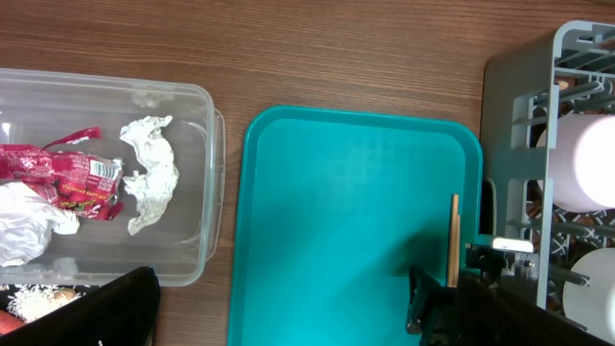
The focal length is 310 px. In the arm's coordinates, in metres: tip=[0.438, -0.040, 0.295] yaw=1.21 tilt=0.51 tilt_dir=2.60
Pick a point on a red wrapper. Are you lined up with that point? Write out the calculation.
Red wrapper: pixel (59, 173)
Spot straight below the gripper: (283, 211)
Error right in the image: about -0.251 m
Error up in the image: about 0.042 m
Image right, in the arm's axes = (cos(yaw), sin(yaw)) = (cos(1.21), sin(1.21)) = (0.353, 0.936)
Image up, in the arm's axes = (-sin(yaw), cos(yaw)) = (-0.936, 0.353)
Move = error right * image right + error up * image up = -0.251 * (0.353, 0.936) + 0.042 * (-0.936, 0.353) = (-0.128, -0.220) m
New position = tip + move = (0.438, -0.040) + (-0.128, -0.220) = (0.310, -0.260) m
Length of the move = sqrt((-0.128)^2 + (-0.220)^2) = 0.255 m
Lined up (within 0.02 m)? 0.255 >= 0.02, so no
